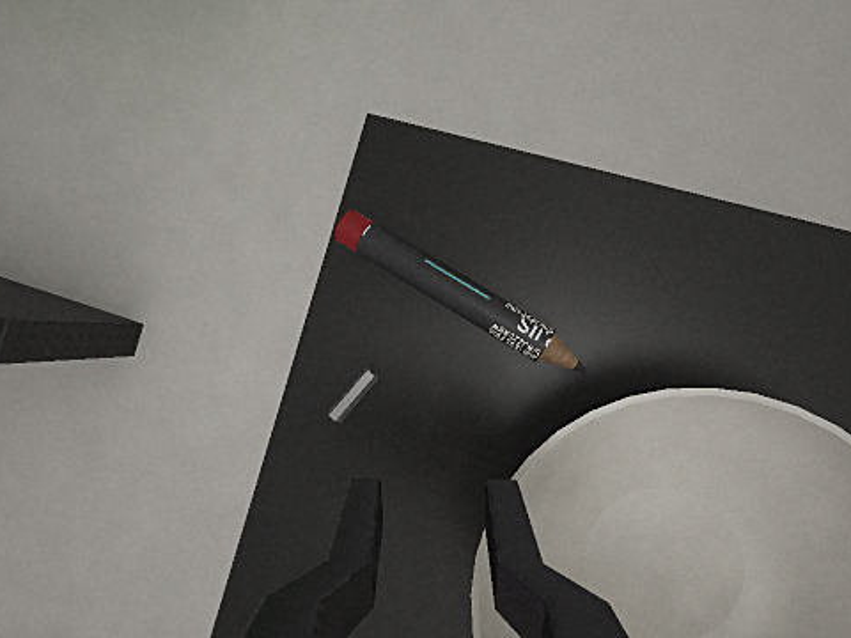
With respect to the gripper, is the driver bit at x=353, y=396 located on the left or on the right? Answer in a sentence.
Horizontally, the driver bit at x=353, y=396 is offset from the gripper to the left.
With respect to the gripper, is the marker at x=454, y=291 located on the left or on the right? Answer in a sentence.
Horizontally, the marker at x=454, y=291 is offset from the gripper to the right.
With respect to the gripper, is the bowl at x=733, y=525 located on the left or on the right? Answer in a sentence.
Horizontally, the bowl at x=733, y=525 is offset from the gripper to the right.
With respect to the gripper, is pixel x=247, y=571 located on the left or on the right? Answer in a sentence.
Horizontally, pixel x=247, y=571 is offset from the gripper to the left.
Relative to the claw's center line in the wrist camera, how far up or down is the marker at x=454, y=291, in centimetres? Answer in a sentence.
Looking through the wrist camera, the vertical separation between the gripper's forward line and the marker at x=454, y=291 is 2.0 cm up.
